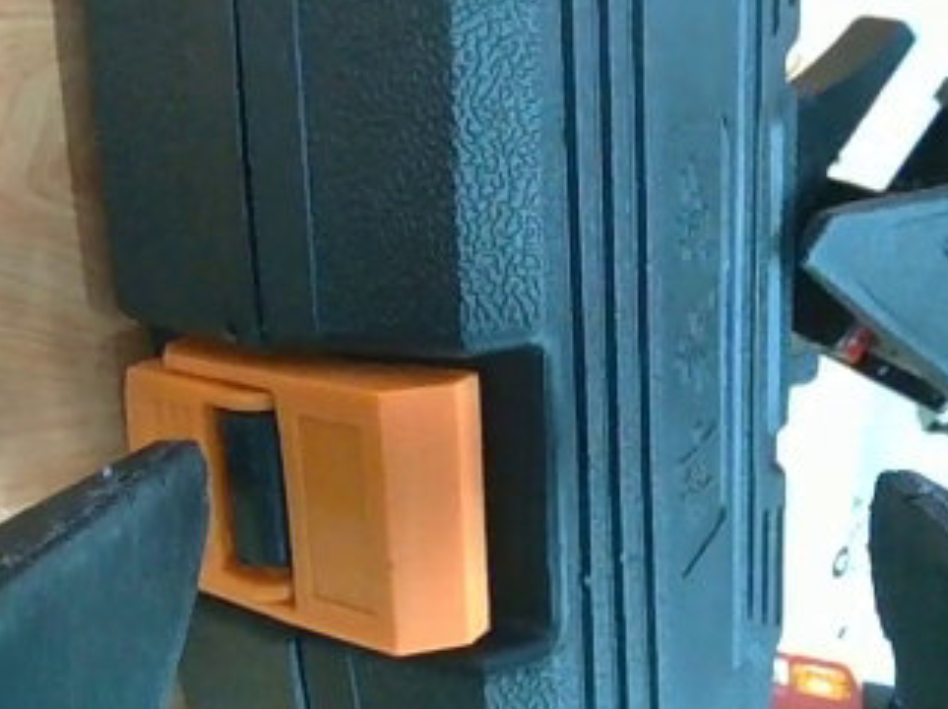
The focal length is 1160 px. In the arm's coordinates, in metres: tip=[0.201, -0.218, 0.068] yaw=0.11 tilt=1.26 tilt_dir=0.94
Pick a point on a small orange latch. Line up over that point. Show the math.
Small orange latch: at (379, 441)
Going straight down, the gripper lands at: (532, 484)
Error right in the picture ≈ -0.017 m
Error up in the picture ≈ 0.007 m
Picture right, in the arm's axes = (cos(yaw), sin(yaw)) = (cos(0.11), sin(0.11)) = (0.994, 0.110)
Picture up, in the arm's axes = (-sin(yaw), cos(yaw)) = (-0.110, 0.994)
Move = error right · picture right + error up · picture up = -0.017 · (0.994, 0.110) + 0.007 · (-0.110, 0.994) = (-0.018, 0.005) m
Goal = tip + move = (0.201, -0.218) + (-0.018, 0.005) = (0.183, -0.213) m
Length of the move = √((-0.018)² + 0.005²) = 0.019 m
Already lined up (within 0.02 m)? 0.019 < 0.02, so yes
